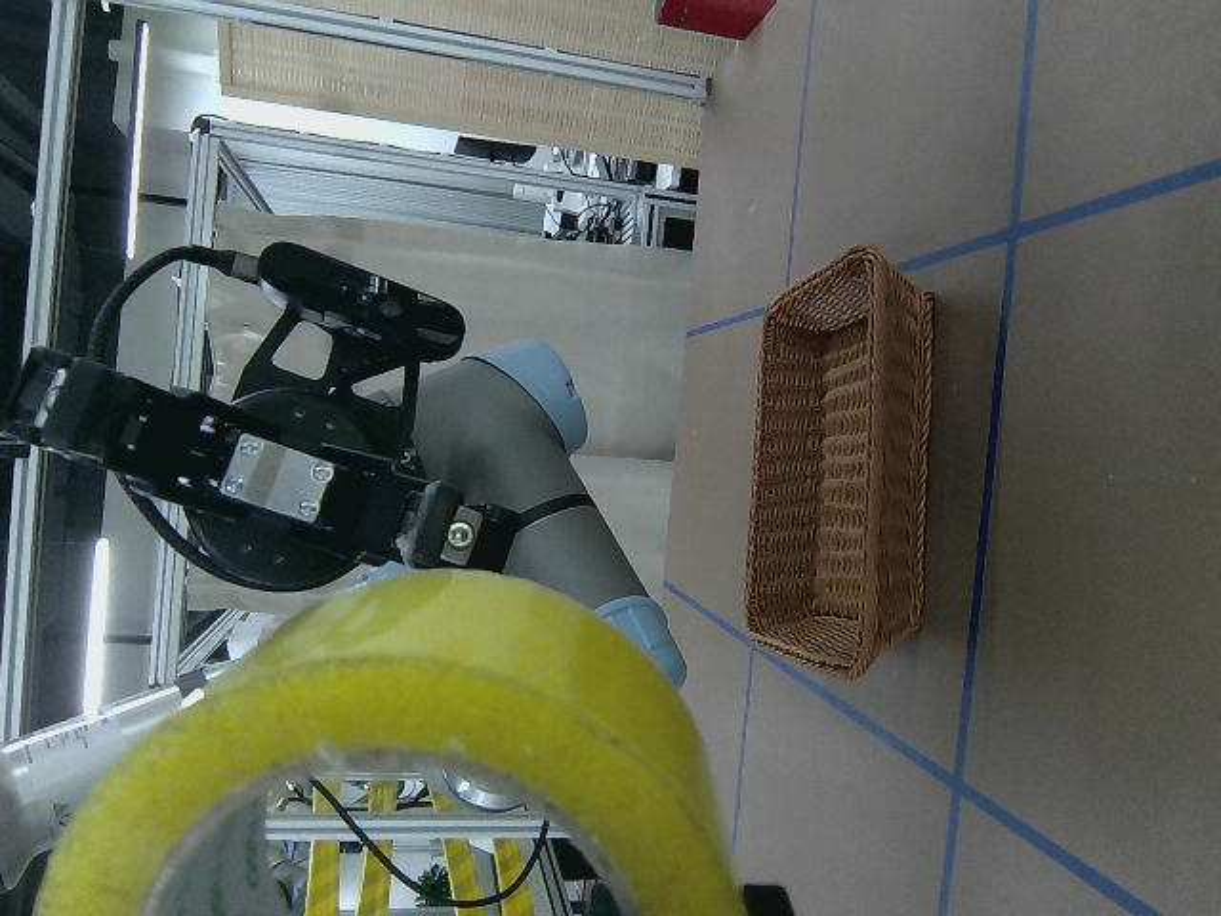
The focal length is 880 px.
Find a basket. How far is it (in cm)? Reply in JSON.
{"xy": [846, 367], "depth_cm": 84.2}
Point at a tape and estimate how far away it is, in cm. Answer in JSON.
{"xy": [472, 672], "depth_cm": 13.5}
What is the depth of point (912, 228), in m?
0.76
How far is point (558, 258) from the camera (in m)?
1.98
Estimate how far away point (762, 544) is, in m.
0.89
